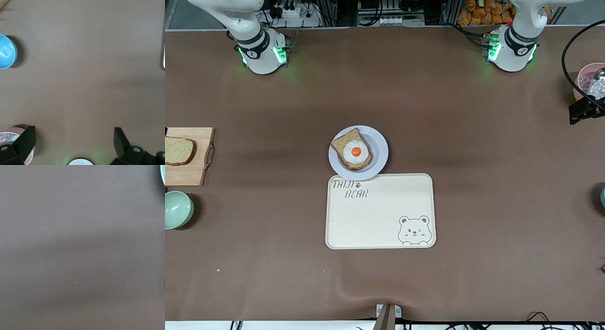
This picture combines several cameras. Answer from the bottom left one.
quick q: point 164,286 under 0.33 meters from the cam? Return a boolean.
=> false
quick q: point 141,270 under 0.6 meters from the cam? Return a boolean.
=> true
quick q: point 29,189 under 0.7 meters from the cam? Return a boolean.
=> true
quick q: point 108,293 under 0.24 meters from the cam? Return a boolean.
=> false
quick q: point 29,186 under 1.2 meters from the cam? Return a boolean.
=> true
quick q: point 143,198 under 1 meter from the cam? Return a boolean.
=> true
